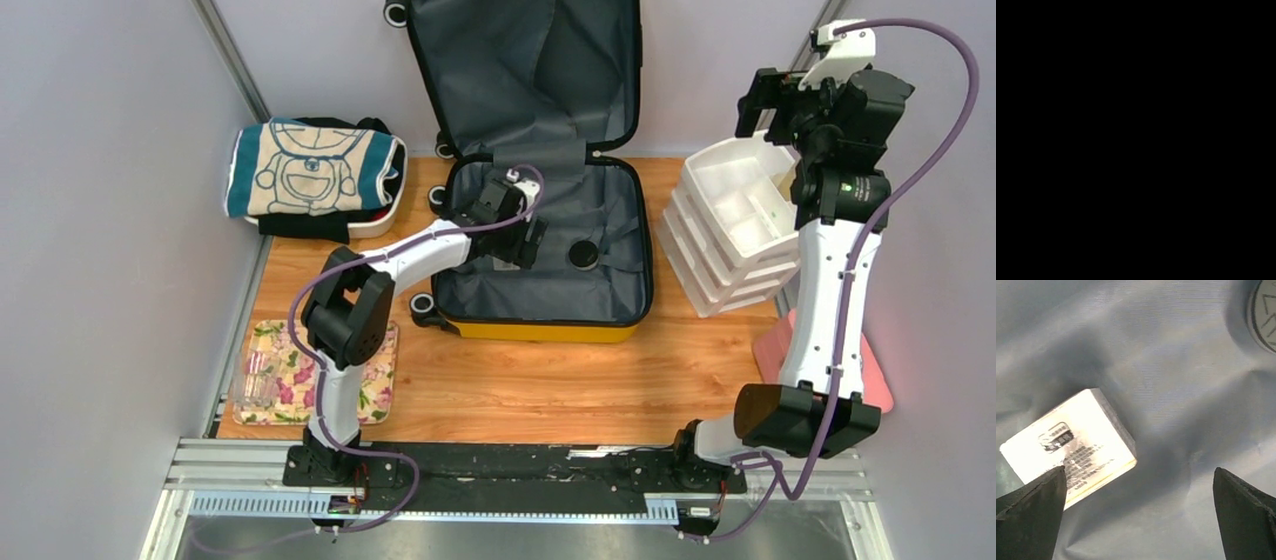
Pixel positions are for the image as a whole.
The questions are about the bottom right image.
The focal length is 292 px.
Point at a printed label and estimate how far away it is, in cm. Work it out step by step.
Location: (1058, 437)
Edge pixels: (1042, 446), (1069, 428)
Size in the image = √((1069 - 1042)² + (446 - 428)²) = 32 px
Physical size ≈ 1.7 cm
Depth = focal length · physical size / size in the image = 292 · 1.7 / 32 = 15.5 cm
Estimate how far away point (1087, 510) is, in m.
0.199
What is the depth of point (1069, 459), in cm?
15.1
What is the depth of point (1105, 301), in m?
0.177
